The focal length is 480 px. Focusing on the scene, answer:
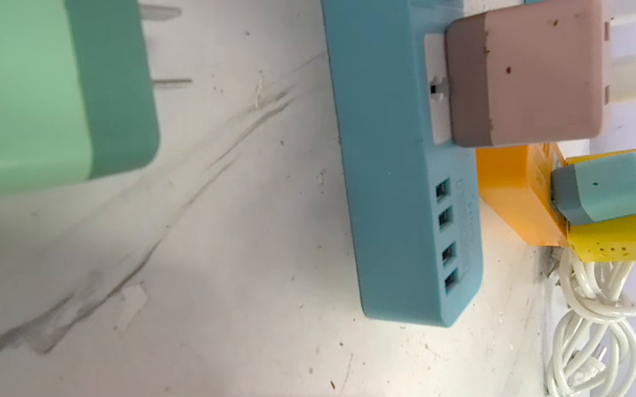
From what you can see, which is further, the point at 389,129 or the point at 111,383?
the point at 389,129

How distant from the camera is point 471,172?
0.19m

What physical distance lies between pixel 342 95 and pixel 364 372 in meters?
0.10

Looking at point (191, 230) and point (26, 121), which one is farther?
point (191, 230)

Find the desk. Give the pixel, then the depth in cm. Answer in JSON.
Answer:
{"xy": [223, 328], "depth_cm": 12.8}

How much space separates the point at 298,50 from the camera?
0.501ft

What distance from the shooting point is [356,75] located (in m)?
0.16

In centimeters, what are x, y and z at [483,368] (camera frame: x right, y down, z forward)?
(10.3, 10.0, 30.2)

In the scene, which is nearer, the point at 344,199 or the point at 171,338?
the point at 171,338

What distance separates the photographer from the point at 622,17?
33.3 cm

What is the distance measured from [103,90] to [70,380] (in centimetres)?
5.7

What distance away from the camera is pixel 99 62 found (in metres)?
0.07

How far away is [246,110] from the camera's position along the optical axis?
135 mm

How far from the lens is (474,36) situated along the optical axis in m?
0.16

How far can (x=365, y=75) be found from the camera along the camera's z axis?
0.16 metres

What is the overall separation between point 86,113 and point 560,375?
461 millimetres

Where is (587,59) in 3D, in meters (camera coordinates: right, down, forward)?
(0.078, -0.038, 0.144)

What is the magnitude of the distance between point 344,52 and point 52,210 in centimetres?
10.4
